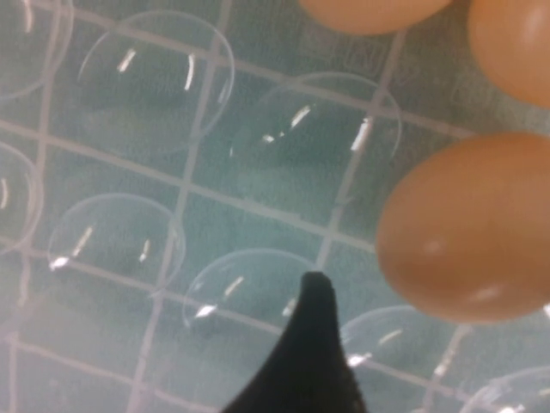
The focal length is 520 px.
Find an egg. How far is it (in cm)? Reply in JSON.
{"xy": [462, 236], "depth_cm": 11.6}
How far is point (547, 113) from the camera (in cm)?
14.0
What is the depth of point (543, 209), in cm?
11.2
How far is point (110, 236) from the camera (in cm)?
17.6
